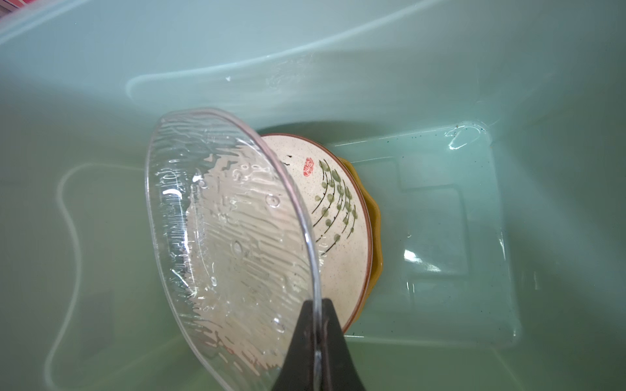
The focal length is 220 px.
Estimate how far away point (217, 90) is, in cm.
15.1
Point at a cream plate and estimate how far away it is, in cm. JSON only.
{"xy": [327, 186], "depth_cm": 19.3}
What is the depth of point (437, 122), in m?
0.221
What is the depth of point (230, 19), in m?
0.104
